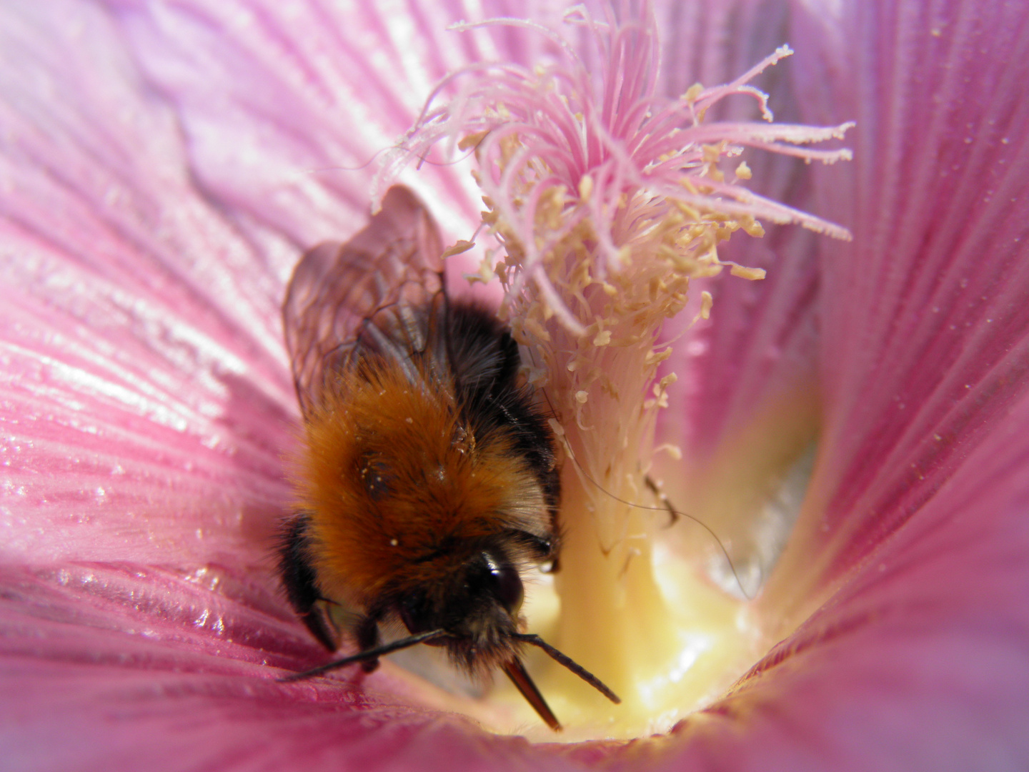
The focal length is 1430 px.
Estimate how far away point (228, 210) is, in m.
0.056
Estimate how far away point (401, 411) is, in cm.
3.9
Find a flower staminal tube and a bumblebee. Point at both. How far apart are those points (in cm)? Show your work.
Flower staminal tube: pixel (602, 322), depth: about 4.3 cm
Bumblebee: pixel (415, 458), depth: about 3.8 cm
Offset in the image plane: about 0.7 cm
Depth offset = 4.3 - 3.8 = 0.5 cm
Straight-line distance = sqrt(offset in the image plane^2 + depth offset^2) = sqrt(0.7^2 + 0.5^2) = 0.9 cm
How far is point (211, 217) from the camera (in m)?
0.056
